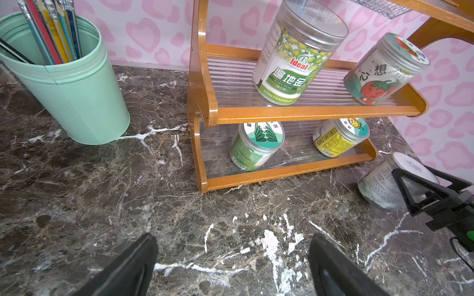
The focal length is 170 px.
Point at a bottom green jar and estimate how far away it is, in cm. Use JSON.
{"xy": [259, 139], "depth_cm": 27.7}
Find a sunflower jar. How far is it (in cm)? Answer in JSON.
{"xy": [308, 31], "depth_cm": 17.2}
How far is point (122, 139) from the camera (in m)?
0.321
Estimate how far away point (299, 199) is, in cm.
36.1
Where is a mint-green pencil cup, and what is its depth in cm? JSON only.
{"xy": [76, 88], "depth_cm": 20.9}
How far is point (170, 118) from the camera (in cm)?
37.2
